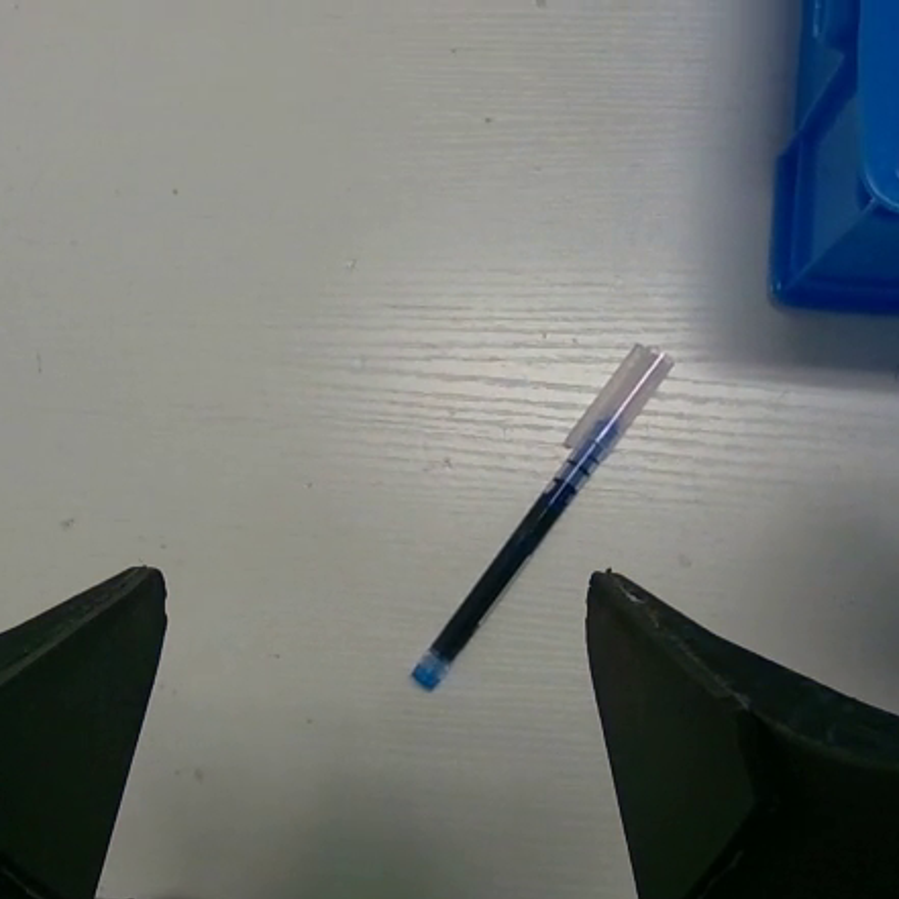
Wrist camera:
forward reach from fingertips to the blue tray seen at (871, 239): 11.9 cm
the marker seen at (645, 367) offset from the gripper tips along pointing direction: 13.3 cm
